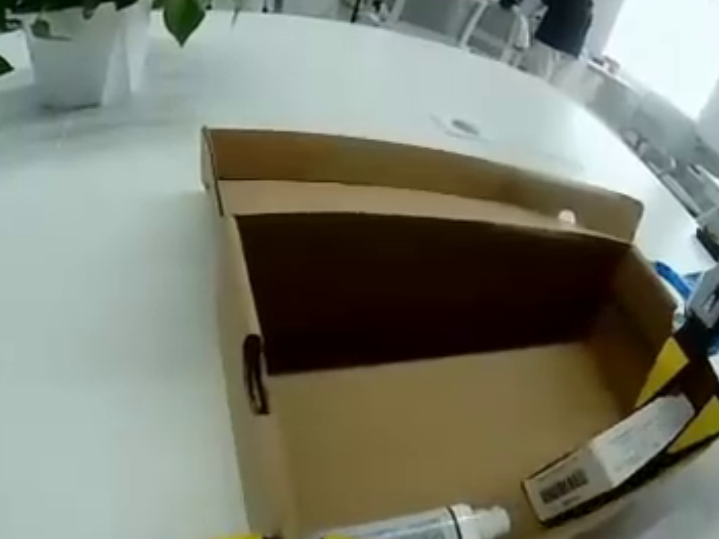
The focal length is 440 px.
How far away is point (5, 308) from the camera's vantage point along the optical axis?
20.1cm

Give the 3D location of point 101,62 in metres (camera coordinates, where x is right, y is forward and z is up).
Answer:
(-0.260, 0.364, 0.236)

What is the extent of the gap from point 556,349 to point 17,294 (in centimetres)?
38.4

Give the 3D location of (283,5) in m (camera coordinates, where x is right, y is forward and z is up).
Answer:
(-0.440, 2.573, 1.865)

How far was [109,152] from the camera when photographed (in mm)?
339

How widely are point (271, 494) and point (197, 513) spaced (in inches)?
3.64

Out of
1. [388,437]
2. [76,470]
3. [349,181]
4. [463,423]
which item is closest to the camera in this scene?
[76,470]

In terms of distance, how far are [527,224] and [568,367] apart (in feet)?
0.416

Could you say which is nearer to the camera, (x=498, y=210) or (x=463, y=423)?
(x=463, y=423)

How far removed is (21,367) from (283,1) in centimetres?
306.7

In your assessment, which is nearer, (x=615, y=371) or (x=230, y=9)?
(x=615, y=371)

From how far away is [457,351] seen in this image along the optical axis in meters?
0.274

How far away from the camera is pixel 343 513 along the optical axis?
0.179 m

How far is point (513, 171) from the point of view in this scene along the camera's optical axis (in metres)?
0.410

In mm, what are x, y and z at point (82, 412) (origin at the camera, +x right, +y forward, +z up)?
(-139, 177, -69)

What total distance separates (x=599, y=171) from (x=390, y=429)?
680 mm

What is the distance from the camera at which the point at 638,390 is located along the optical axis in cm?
27.2

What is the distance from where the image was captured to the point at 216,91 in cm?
47.4

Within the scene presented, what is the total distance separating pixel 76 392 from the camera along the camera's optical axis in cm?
18.3

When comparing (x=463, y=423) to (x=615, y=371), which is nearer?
(x=463, y=423)

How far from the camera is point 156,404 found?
194 millimetres

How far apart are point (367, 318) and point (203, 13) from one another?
32.4cm

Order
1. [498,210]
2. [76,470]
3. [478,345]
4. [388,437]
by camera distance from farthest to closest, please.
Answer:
[498,210]
[478,345]
[388,437]
[76,470]
